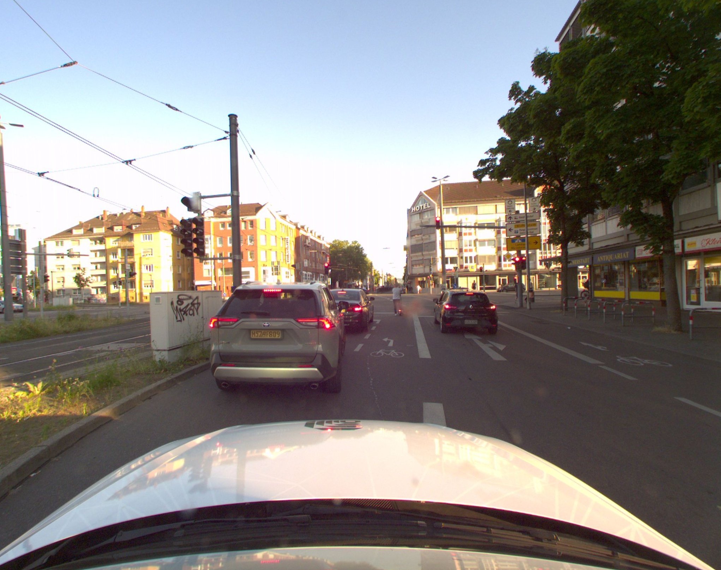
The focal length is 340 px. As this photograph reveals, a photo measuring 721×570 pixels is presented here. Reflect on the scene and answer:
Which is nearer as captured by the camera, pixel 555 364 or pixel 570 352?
pixel 555 364

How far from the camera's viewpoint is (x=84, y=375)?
5.81 m

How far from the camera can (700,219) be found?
51.0ft

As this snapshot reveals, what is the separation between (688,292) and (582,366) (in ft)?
44.8

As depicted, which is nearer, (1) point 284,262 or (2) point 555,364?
(2) point 555,364

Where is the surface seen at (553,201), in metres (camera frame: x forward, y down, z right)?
(18.14, -4.08, 9.49)

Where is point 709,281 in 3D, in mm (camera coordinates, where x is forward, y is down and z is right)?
(16269, -129, 14901)

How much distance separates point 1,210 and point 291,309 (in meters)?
31.0

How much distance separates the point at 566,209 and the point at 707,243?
17.6ft

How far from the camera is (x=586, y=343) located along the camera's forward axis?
9.67 meters

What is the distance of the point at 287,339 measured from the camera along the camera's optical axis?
4.31m

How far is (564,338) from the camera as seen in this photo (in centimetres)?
1052

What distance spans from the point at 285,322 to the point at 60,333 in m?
13.4

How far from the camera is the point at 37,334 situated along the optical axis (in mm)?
11421

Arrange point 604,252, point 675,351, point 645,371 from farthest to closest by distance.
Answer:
point 604,252 → point 675,351 → point 645,371

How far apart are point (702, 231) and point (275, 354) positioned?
1577 cm

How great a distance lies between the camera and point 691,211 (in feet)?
52.2

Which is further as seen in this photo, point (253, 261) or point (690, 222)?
point (253, 261)

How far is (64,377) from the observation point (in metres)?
5.34

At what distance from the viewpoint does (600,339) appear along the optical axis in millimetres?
10475

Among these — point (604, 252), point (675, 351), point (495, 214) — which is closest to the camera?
point (675, 351)

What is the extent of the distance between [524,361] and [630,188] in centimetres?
733

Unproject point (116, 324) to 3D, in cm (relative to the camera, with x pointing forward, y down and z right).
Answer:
(1637, 199, -1254)
